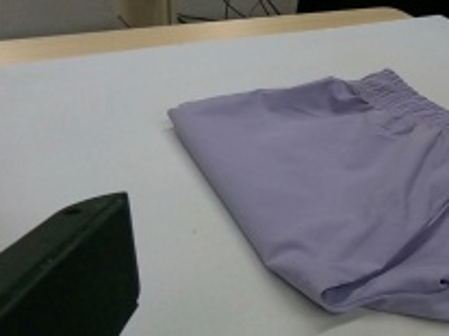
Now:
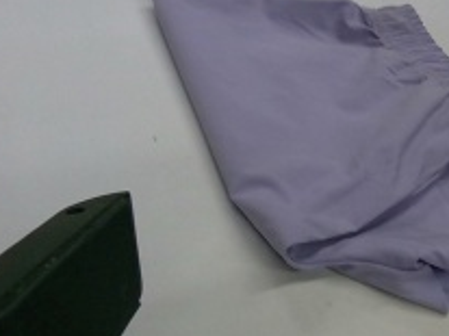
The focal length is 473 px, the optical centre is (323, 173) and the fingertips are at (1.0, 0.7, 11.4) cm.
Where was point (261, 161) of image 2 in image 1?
[285, 228]
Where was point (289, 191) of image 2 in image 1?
[315, 248]
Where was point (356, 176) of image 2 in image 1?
[371, 222]
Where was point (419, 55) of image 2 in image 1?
[407, 107]
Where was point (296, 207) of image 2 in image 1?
[324, 260]
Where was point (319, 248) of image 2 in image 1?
[352, 290]
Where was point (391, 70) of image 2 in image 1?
[384, 126]
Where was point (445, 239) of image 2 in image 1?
out of view
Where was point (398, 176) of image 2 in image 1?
[408, 214]
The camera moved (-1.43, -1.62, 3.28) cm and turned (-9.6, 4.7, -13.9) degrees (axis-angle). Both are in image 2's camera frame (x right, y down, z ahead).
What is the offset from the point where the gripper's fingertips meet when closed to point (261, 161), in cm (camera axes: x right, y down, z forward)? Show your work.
In image 1: (285, 228)
Lens distortion: small
With the camera's turn undone = (285, 228) rotated by (9.6, -4.7, 13.9) degrees = (243, 134)
Shift in y = 134 - 161 = -27 px
Pixels from centre = 134 - 173 = -39 px
Depth = (focal length * move down - pixels from centre * move ahead) / shift = (473 * (-1.62) - (-39) * 3.28) / (-27) = (-766.26 - (-127.92)) / (-27) = -638.34 / (-27) = 23.6 cm
Right of the camera = (x - centre x) * depth / focal length = (261 - 323) * 23.6 / 473 = -3.1 cm
Down from the camera = (y - centre y) * depth / focal length = (161 - 173) * 23.6 / 473 = -0.6 cm
Offset = (right, down, depth) - fingertips = (-3.1, -0.6, 23.6) - (1.0, 0.7, 11.4) = (-4.1, -1.3, 12.2) cm
Would closing now pinch that exact spot? no
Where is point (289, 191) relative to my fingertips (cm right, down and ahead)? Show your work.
In image 1: (315, 248)
Lens distortion: small
With the camera's turn undone = (315, 248) rotated by (9.6, -4.7, 13.9) degrees = (268, 160)
Shift in y = 160 - 191 = -31 px
Pixels from centre = 160 - 173 = -13 px
Depth = (focal length * move down - pixels from centre * move ahead) / shift = (473 * (-1.62) - (-13) * 3.28) / (-31) = (-766.26 - (-42.64)) / (-31) = -723.62 / (-31) = 23.3 cm
Right of the camera = (x - centre x) * depth / focal length = (289 - 323) * 23.3 / 473 = -1.7 cm
Down from the camera = (y - centre y) * depth / focal length = (191 - 173) * 23.3 / 473 = 0.9 cm
Offset = (right, down, depth) - fingertips = (-1.7, 0.9, 23.3) - (1.0, 0.7, 11.4) = (-2.7, 0.2, 11.9) cm
Would closing now pinch that exact spot? no
